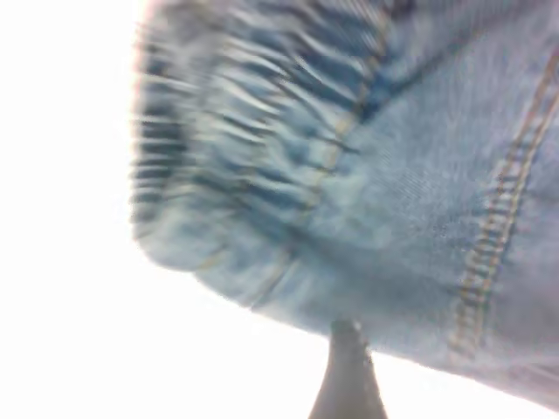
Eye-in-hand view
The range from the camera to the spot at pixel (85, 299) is 25.7 centimetres.
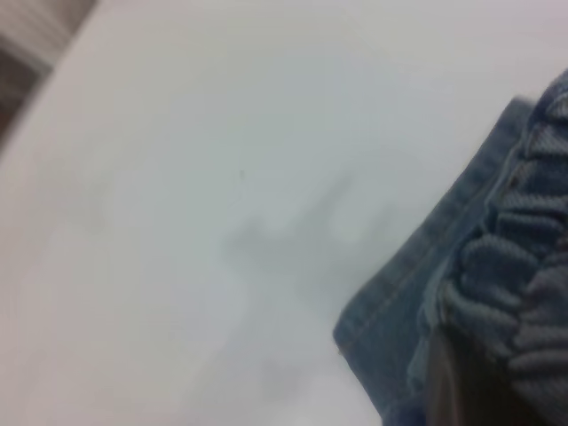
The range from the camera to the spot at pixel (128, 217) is 48.6 centimetres.
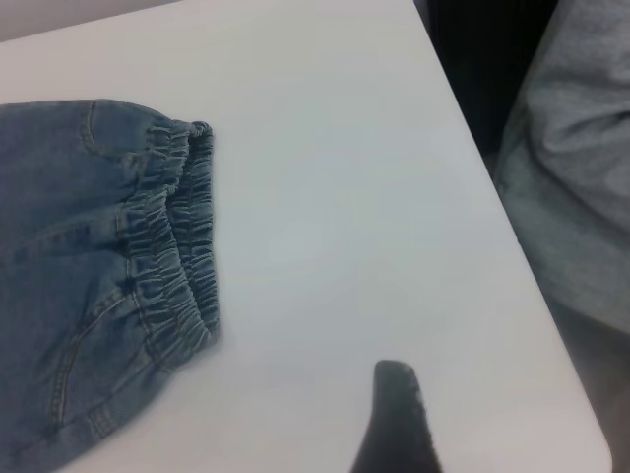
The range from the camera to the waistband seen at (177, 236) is 49.4 centimetres.
